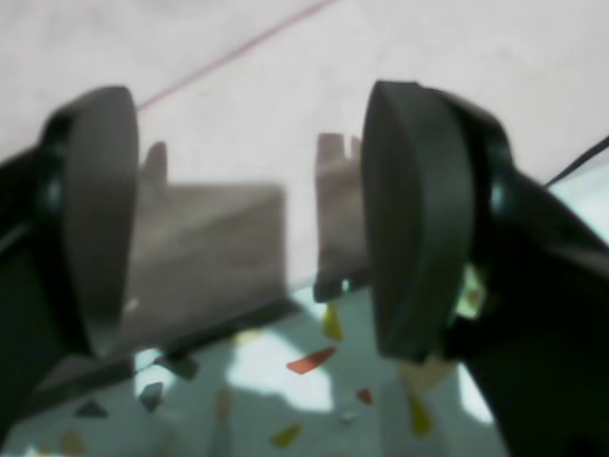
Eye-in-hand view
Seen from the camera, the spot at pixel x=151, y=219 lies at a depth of 0.19 m.
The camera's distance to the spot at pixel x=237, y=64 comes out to 0.19 m.
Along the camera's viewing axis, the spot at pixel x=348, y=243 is 0.17 m out.
